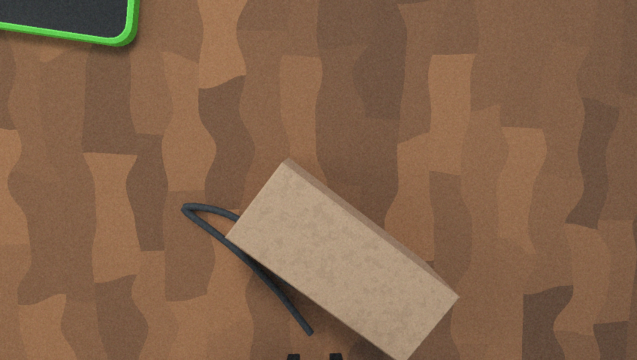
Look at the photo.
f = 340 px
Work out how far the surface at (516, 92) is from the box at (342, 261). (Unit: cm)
About 12.7 centimeters.
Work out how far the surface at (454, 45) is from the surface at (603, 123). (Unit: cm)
About 9.0 centimeters.
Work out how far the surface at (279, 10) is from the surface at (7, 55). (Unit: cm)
About 13.5 centimeters.
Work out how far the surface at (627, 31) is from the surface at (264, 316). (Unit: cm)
About 24.1 centimeters.
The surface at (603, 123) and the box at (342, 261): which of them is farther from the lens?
the surface at (603, 123)
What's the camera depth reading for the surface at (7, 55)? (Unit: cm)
I'd say 16.7 centimeters.
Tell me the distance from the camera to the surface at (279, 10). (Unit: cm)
I'd estimate 16.8 centimeters.
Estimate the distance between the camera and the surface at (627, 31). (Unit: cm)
Roughly 17.4 centimeters from the viewpoint.
